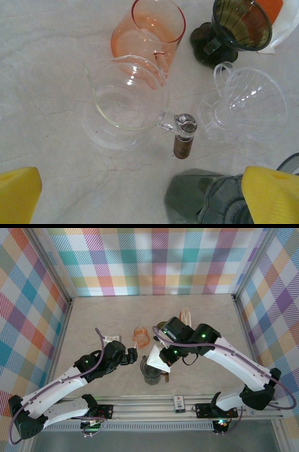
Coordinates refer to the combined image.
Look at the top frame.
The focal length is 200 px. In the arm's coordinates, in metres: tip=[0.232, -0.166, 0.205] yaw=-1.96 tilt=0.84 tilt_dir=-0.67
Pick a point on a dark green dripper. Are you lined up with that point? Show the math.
Dark green dripper: at (237, 24)
Spot straight below the gripper: (97, 175)
Error right in the image ≈ 0.218 m
Error up in the image ≈ 0.244 m
Image right, in the arm's axes = (cos(yaw), sin(yaw)) = (cos(-1.96), sin(-1.96)) = (-0.379, -0.925)
Image up, in the arm's axes = (-sin(yaw), cos(yaw)) = (0.925, -0.379)
Move = error right × image right + error up × image up = 0.218 × (-0.379, -0.925) + 0.244 × (0.925, -0.379) = (0.143, -0.294) m
Goal = tip + move = (0.232, -0.166) + (0.143, -0.294) = (0.375, -0.460) m
Distance to move = √(0.143² + (-0.294)²) = 0.327 m
Lined up (within 0.02 m)? 0.327 ≥ 0.02, so no
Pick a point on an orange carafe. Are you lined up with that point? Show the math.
Orange carafe: at (150, 27)
Spot straight below the gripper: (97, 175)
Error right in the image ≈ 0.069 m
Error up in the image ≈ 0.232 m
Image right, in the arm's axes = (cos(yaw), sin(yaw)) = (cos(-1.96), sin(-1.96)) = (-0.379, -0.925)
Image up, in the arm's axes = (-sin(yaw), cos(yaw)) = (0.925, -0.379)
Move = error right × image right + error up × image up = 0.069 × (-0.379, -0.925) + 0.232 × (0.925, -0.379) = (0.188, -0.152) m
Goal = tip + move = (0.232, -0.166) + (0.188, -0.152) = (0.420, -0.318) m
Distance to move = √(0.188² + (-0.152)²) = 0.242 m
Lined up (within 0.02 m)? 0.242 ≥ 0.02, so no
